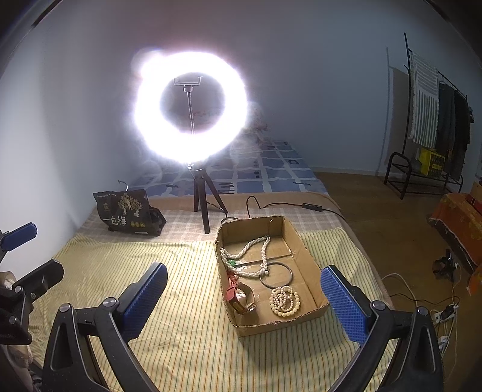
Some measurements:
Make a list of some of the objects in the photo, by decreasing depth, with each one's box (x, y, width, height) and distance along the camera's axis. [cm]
1. black snack bag: [93, 189, 73, 47]; 47.2 cm
2. cardboard box: [216, 216, 113, 121]; 43.9 cm
3. ring light: [134, 52, 113, 111]; 41.3 cm
4. white bead necklace: [220, 236, 51, 42]; 39.0 cm
5. white bead necklace: [269, 286, 31, 31]; 30.5 cm
6. red wristwatch: [225, 281, 31, 34]; 27.7 cm

